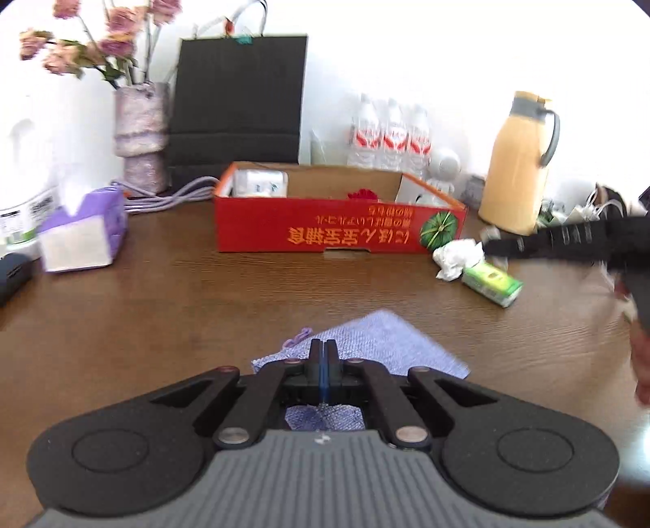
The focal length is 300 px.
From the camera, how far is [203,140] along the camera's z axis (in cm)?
49.9

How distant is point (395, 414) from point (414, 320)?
0.213 m

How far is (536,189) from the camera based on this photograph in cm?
49.8

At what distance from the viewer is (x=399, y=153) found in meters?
0.609

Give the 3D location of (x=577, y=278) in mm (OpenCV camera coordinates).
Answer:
(451, 11, 397)

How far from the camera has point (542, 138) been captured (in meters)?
0.450

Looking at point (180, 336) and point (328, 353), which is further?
point (180, 336)

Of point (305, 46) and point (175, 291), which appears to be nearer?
point (175, 291)

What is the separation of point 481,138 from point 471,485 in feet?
2.699

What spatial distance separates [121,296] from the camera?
0.827 feet

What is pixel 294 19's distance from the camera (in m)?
0.480

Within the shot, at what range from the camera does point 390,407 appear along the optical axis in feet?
0.232

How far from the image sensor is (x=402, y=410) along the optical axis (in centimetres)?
6.9

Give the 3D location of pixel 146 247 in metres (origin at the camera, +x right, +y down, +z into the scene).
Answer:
(-0.230, -0.031, 0.345)

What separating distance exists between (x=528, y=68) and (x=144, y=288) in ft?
3.253

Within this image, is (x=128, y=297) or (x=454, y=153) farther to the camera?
(x=454, y=153)

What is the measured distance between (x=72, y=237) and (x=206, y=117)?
339 millimetres

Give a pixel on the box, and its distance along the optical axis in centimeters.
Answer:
(325, 228), 35.3 centimeters

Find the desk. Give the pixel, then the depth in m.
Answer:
(203,293), 0.276 m

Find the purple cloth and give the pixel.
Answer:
[390,337]
